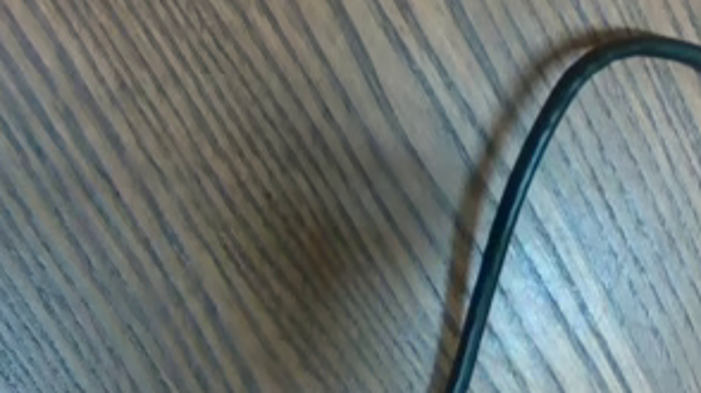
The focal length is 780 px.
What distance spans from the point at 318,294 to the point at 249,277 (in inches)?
0.59

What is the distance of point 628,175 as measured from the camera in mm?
175

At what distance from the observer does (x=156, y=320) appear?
0.539 ft

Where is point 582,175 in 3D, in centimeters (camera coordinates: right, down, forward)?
(5.4, -0.5, 17.3)

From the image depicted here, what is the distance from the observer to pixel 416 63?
0.166 metres

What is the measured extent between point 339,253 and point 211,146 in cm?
3.5

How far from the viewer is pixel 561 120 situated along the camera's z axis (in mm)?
171

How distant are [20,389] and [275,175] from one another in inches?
2.57

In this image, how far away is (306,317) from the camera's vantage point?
6.62 inches

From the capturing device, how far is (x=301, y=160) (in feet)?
0.541

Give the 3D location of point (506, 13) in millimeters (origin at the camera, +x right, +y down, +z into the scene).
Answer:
(35, -40, 168)

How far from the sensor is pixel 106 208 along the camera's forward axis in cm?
16.1

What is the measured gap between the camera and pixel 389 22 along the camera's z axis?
6.48 inches

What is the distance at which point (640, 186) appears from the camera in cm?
17.6

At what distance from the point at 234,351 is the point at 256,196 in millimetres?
33

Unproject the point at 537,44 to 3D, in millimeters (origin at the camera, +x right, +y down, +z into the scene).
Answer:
(42, -34, 169)

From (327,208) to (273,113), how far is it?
23 millimetres

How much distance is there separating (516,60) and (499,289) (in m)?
0.052
